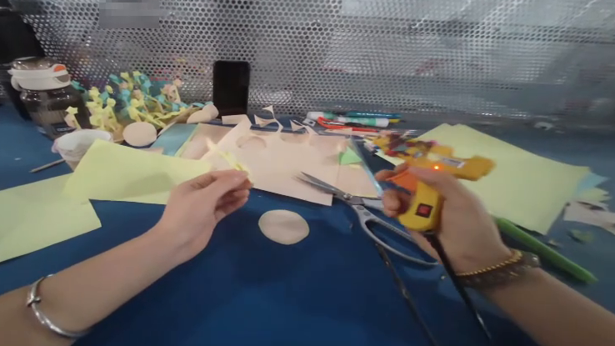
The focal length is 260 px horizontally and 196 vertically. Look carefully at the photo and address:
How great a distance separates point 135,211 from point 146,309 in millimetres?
161

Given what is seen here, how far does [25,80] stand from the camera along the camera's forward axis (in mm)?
284

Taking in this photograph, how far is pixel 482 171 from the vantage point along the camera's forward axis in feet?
0.932

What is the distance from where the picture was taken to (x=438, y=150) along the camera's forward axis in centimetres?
30.3

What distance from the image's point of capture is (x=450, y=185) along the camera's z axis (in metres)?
0.275

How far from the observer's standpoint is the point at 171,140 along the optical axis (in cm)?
43.2

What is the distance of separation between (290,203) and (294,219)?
0.109 feet

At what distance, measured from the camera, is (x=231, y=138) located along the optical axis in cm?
46.2

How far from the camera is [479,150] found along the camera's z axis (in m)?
0.602

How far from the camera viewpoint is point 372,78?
671mm

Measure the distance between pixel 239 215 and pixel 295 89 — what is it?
0.436 m

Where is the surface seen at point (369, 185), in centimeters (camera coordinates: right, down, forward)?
(8.1, 2.2, 42.6)

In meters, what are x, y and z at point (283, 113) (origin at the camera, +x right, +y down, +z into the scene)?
(-0.059, -0.185, 0.611)

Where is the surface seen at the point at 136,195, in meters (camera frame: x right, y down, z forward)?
(-0.226, 0.043, 0.309)

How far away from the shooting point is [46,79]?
0.296 metres

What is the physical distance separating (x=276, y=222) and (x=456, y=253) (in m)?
0.164
